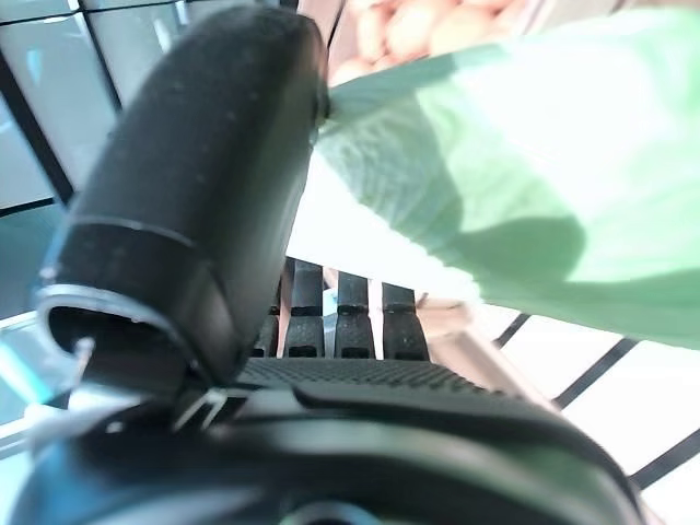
> Estimate the camera's range to point (96, 421).
(A) 5.3 cm (B) 17.2 cm (C) 31.0 cm (D) 9.6 cm
A
